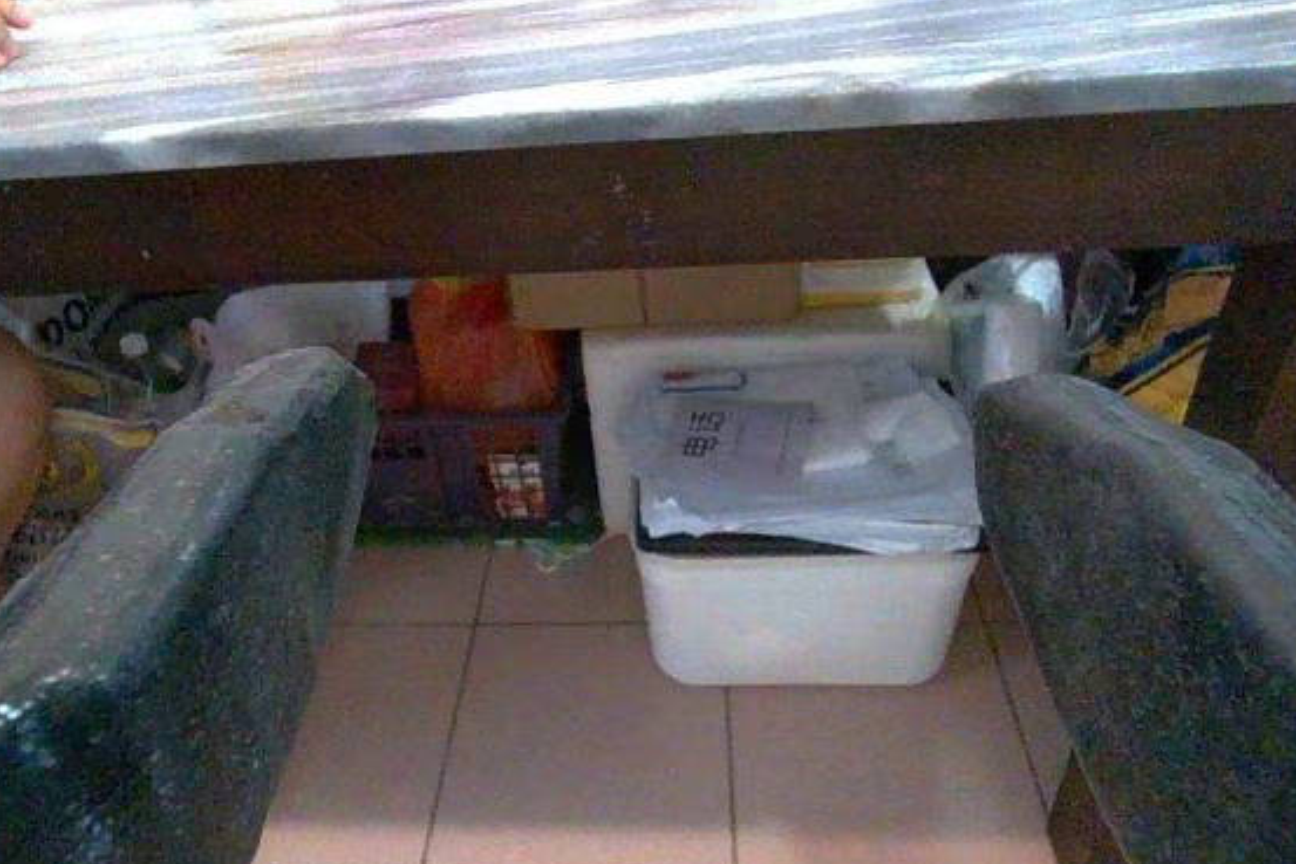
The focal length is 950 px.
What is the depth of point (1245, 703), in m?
0.062
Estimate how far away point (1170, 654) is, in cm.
6.9
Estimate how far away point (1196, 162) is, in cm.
40.0
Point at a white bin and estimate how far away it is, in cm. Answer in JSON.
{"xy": [790, 619], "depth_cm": 88.1}
